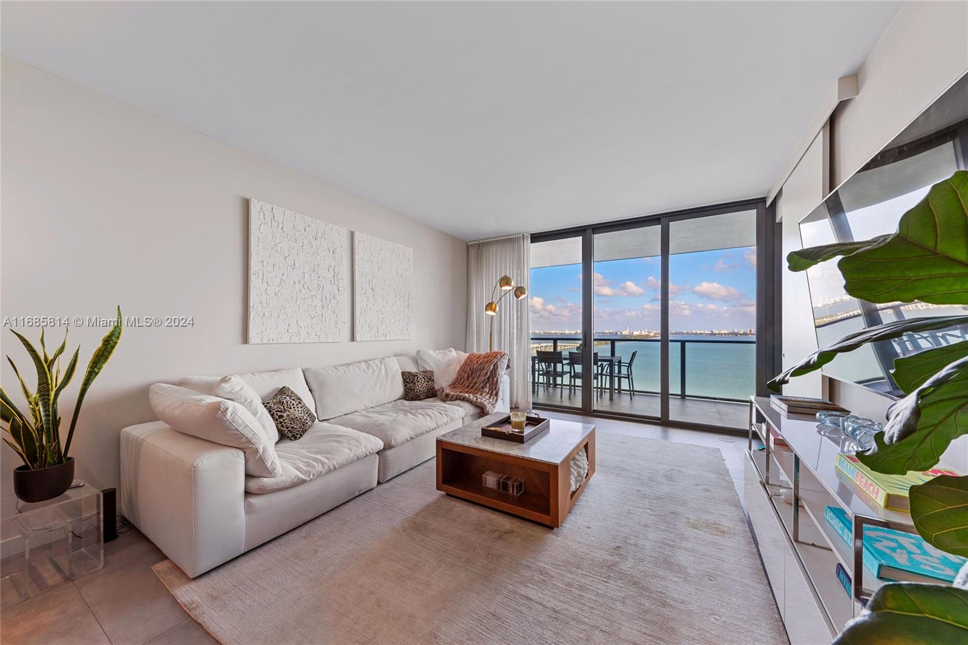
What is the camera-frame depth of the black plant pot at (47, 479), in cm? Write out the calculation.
Opposite edges: (13, 487), (74, 476)
Physical size across the view ≈ 28.5 cm
Apparent size = √((74 - 13)² + (487 - 476)²) = 62 px
Focal length ≈ 360 px
Distance from the camera = focal length × physical size / apparent size = 360 × 28.5 / 62 = 165.5 cm
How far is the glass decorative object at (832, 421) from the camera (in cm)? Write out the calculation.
Opposite edges: (815, 417), (848, 413)
Physical size across the view ≈ 16.4 cm
Apparent size = √((848 - 815)² + (417 - 413)²) = 33 px
Distance from the camera = focal length × physical size / apparent size = 360 × 16.4 / 33 = 178.9 cm
